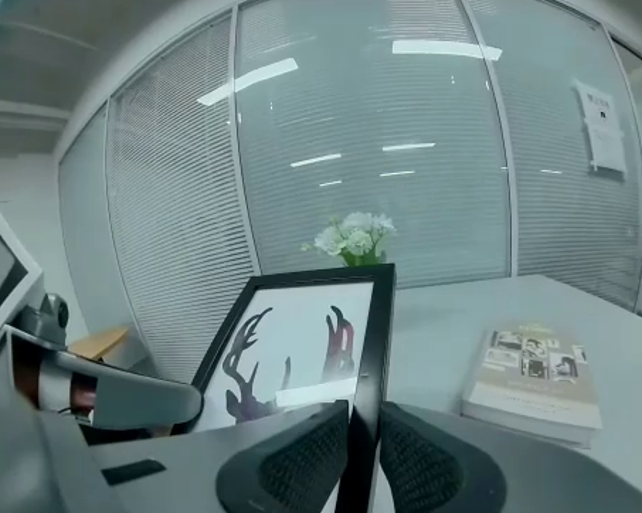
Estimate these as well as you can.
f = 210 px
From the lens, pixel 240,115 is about 0.884 m away.
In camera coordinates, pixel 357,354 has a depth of 0.119 m.
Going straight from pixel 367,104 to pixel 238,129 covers 0.540 m.
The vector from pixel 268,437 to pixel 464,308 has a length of 0.603 m.
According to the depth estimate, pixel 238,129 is 0.892 m from the camera.
